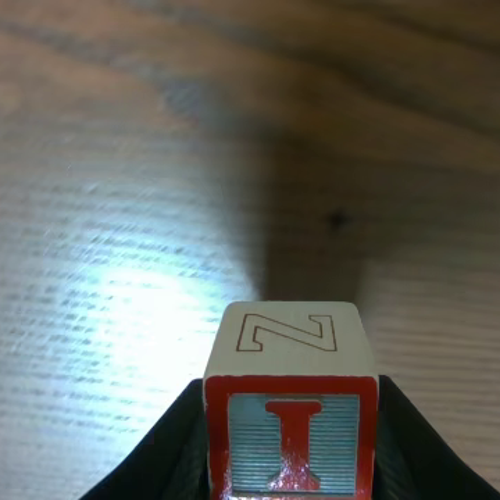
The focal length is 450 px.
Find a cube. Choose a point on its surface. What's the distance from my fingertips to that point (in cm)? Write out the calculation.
Where the fingertips would meet: at (282, 413), depth ~ 9.5 cm
Cube: at (292, 381), depth ~ 7.4 cm
Ahead = object depth - fingertip depth = 7.4 - 9.5 = -2.1 cm
Right of the fingertips ~ 0.2 cm
Down from the fingertips ~ -1.3 cm
Distance = sqrt(ahead**2 + right**2 + down**2) = sqrt((-2.1)**2 + 0.2**2 + (-1.3)**2) = 2.5 cm
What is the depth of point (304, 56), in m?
0.11
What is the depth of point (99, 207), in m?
0.12
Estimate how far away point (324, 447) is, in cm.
7.8
